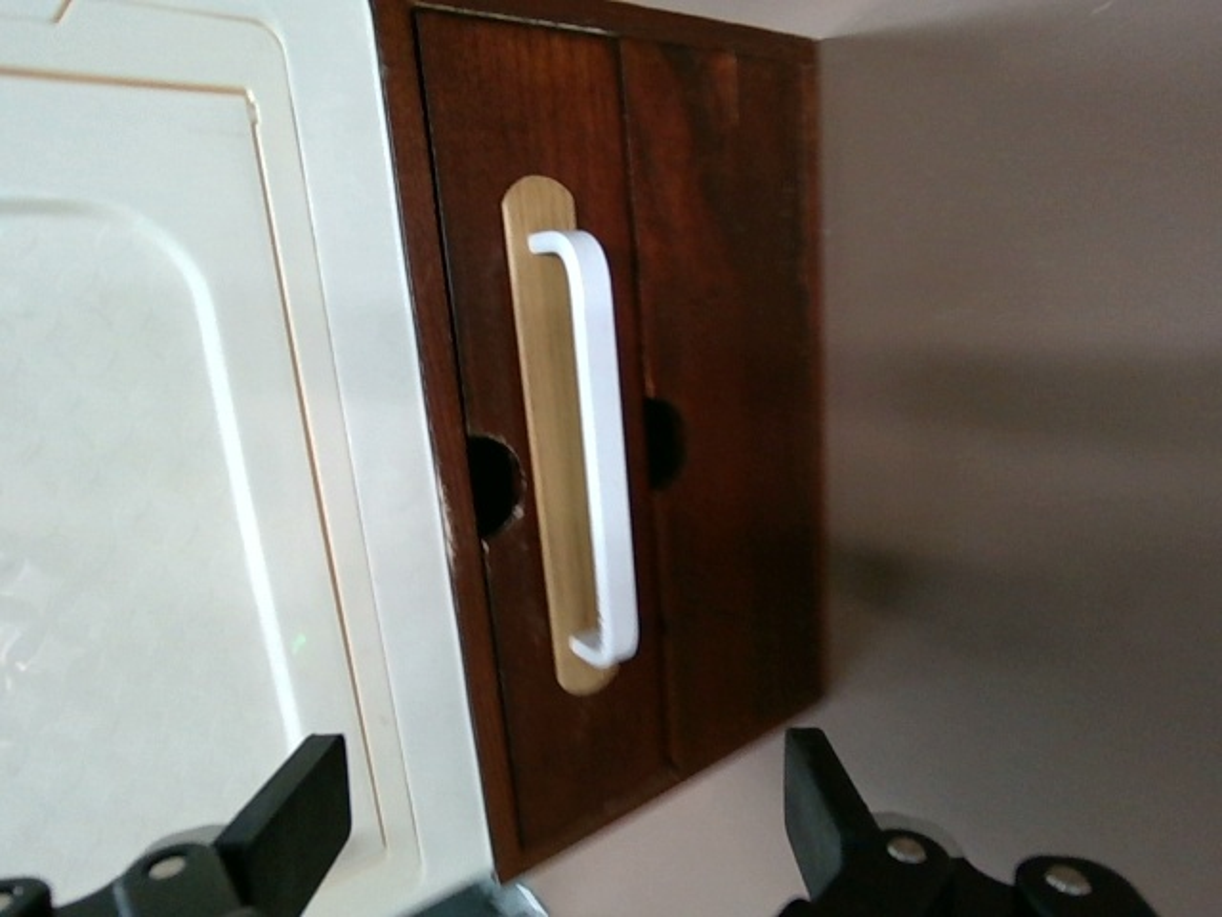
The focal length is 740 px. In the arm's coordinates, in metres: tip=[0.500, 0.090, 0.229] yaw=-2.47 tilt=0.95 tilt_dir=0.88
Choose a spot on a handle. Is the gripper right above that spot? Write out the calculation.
Handle: pixel (587, 447)
Going straight down, the gripper lands at: (1047, 482)
Error right in the picture: about -0.094 m
Error up in the picture: about 0.022 m
Picture right, in the arm's axes = (cos(yaw), sin(yaw)) = (cos(-2.47), sin(-2.47)) = (-0.783, -0.622)
Picture up, in the arm's axes = (-sin(yaw), cos(yaw)) = (0.622, -0.783)
Move = error right * picture right + error up * picture up = -0.094 * (-0.783, -0.622) + 0.022 * (0.622, -0.783) = (0.087, 0.041) m
Goal = tip + move = (0.500, 0.090) + (0.087, 0.041) = (0.587, 0.131) m
Length of the move = sqrt(0.087^2 + 0.041^2) = 0.096 m
Lined up (within 0.02 m)? 0.096 >= 0.02, so no
